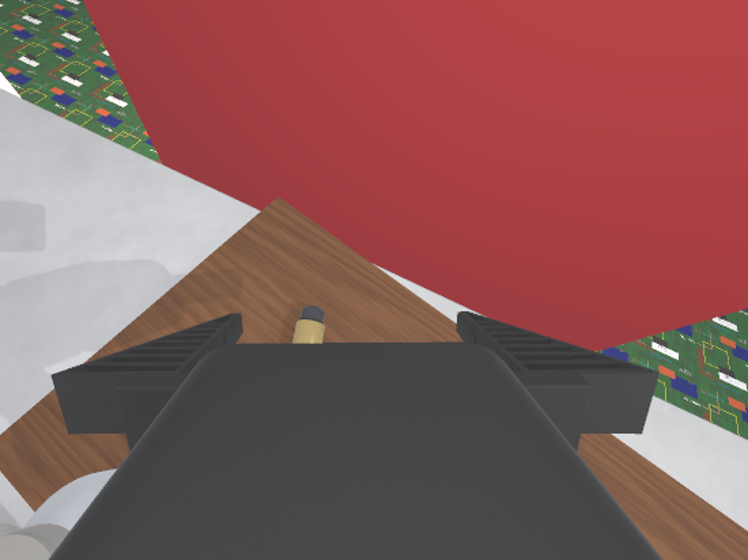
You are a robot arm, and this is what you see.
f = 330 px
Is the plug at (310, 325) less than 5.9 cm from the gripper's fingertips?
No
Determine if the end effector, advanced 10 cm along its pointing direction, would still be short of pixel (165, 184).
Yes
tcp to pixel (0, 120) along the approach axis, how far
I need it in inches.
Approximately 9.9 in.
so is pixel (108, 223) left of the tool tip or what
Yes
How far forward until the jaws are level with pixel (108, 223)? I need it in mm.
Close to 183 mm.
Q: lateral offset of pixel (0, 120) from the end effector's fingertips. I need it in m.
From here, 0.359 m to the left.
